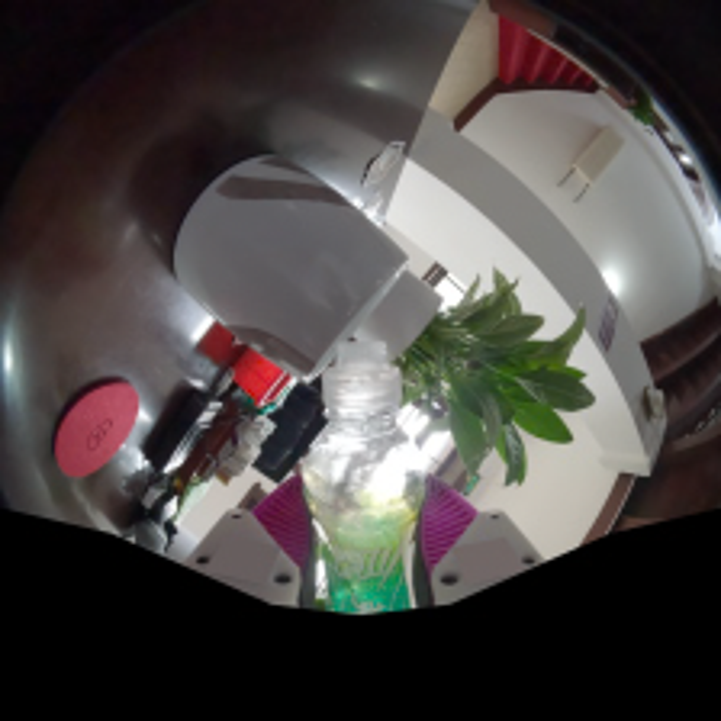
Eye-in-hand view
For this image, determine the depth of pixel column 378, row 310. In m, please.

0.426 meters

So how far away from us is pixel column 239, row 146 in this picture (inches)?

3.4 inches

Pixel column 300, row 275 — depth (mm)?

96 millimeters

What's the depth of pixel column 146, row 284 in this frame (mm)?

99 millimeters

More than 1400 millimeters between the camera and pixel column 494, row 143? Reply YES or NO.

YES

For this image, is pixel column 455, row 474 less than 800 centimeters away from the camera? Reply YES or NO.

YES

